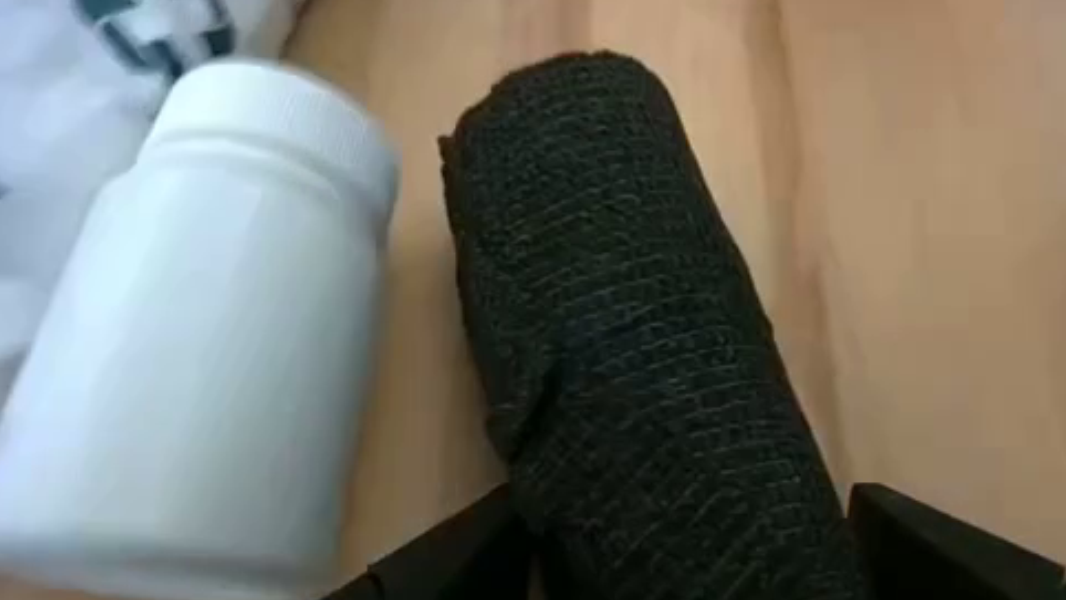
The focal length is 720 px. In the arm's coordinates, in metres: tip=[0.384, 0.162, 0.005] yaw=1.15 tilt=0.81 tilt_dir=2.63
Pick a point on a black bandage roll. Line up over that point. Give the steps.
Black bandage roll: pixel (649, 408)
Where the gripper would land: (687, 510)
Gap right in the picture ≈ -0.009 m
Gap up in the picture ≈ 0.004 m
Picture right, in the arm's axes = (cos(yaw), sin(yaw)) = (cos(1.15), sin(1.15)) = (0.408, 0.913)
Picture up, in the arm's axes = (-sin(yaw), cos(yaw)) = (-0.913, 0.408)
Move = gap right · picture right + gap up · picture up = -0.009 · (0.408, 0.913) + 0.004 · (-0.913, 0.408) = (-0.007, -0.007) m
Target = tip + move = (0.384, 0.162) + (-0.007, -0.007) = (0.377, 0.155) m
Distance to move = √((-0.007)² + (-0.007)²) = 0.010 m
Lined up to begin with (within 0.02 m)? 0.010 < 0.02, so yes
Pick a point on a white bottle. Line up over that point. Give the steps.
White bottle: pixel (184, 342)
Where the gripper would land: (687, 510)
Gap right in the picture ≈ -0.064 m
Gap up in the picture ≈ 0.010 m
Picture right, in the arm's axes = (cos(yaw), sin(yaw)) = (cos(1.15), sin(1.15)) = (0.408, 0.913)
Picture up, in the arm's axes = (-sin(yaw), cos(yaw)) = (-0.913, 0.408)
Move = gap right · picture right + gap up · picture up = -0.064 · (0.408, 0.913) + 0.010 · (-0.913, 0.408) = (-0.035, -0.054) m
Target = tip + move = (0.384, 0.162) + (-0.035, -0.054) = (0.349, 0.108) m
Distance to move = √((-0.035)² + (-0.054)²) = 0.064 m
Lined up to begin with (within 0.02 m)? 0.064 ≥ 0.02, so no
